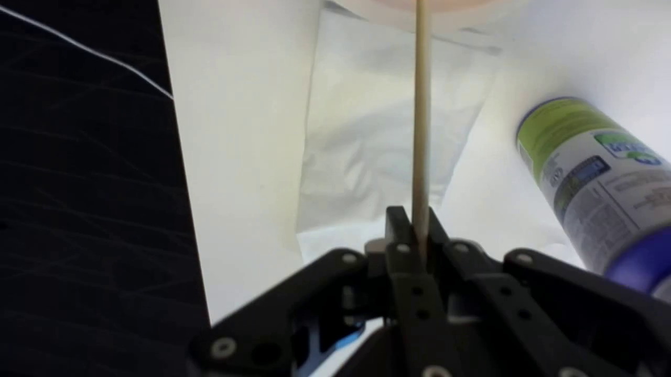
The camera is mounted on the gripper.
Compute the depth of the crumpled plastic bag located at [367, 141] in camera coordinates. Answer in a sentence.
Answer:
The estimated depth of the crumpled plastic bag located at [367, 141] from the camera is 254 mm.
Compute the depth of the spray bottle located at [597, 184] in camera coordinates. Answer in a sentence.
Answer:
The estimated depth of the spray bottle located at [597, 184] from the camera is 161 mm.
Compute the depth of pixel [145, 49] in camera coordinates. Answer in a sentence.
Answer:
The estimated depth of pixel [145, 49] from the camera is 1047 mm.
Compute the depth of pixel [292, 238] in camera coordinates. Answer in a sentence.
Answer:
The estimated depth of pixel [292, 238] from the camera is 326 mm.
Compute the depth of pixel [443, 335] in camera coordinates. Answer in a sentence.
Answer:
The estimated depth of pixel [443, 335] from the camera is 80 mm.
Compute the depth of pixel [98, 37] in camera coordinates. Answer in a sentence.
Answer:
The estimated depth of pixel [98, 37] from the camera is 1049 mm.
